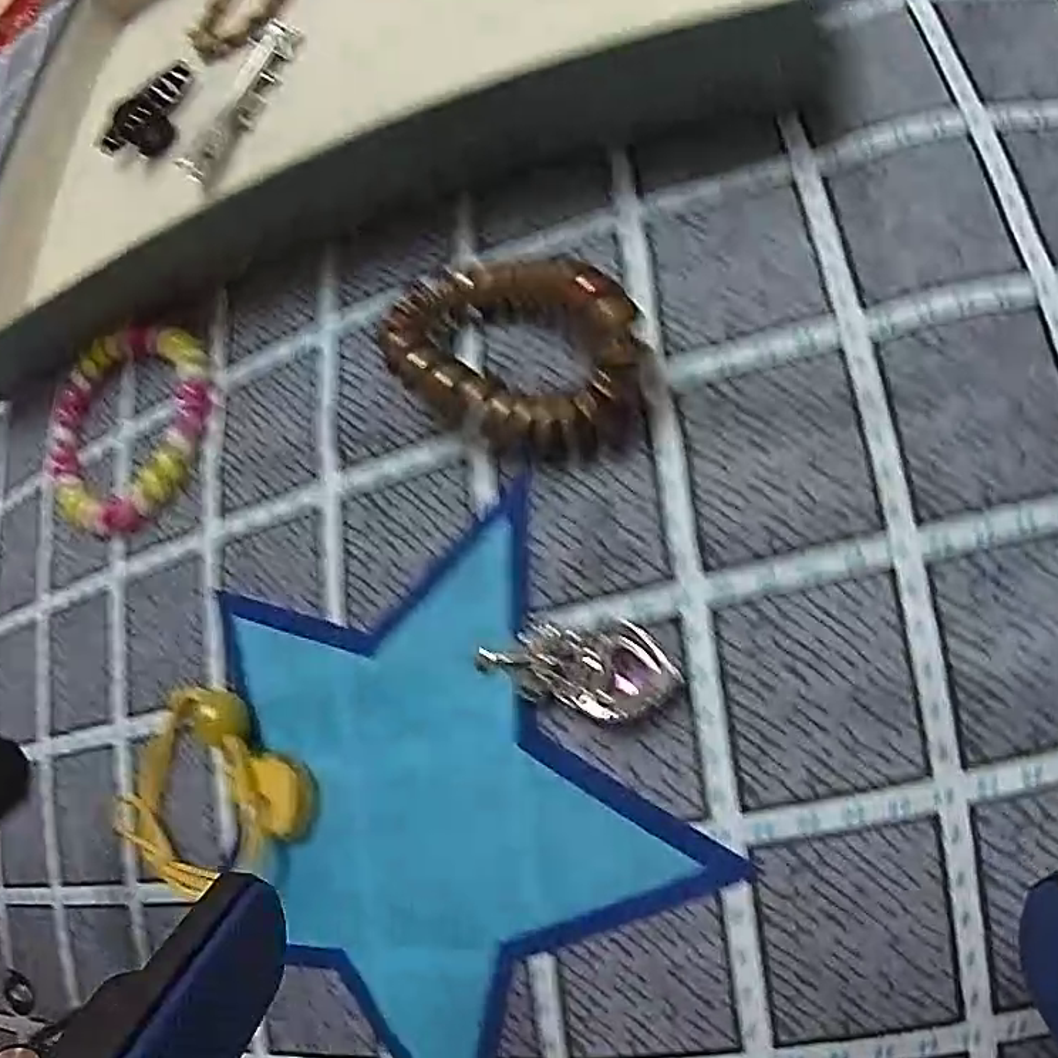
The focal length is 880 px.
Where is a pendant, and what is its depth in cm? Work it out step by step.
Location: (613, 671)
Edge pixels: (514, 675), (680, 672)
Size in the image = sqrt((680 - 514)^2 + (675 - 672)^2) = 166 px
True size: about 3.2 cm
Depth = focal length * true size / size in the image = 880 * 3.2 / 166 = 17.0 cm
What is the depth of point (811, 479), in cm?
15.3
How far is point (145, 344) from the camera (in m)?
0.211
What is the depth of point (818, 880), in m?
0.143
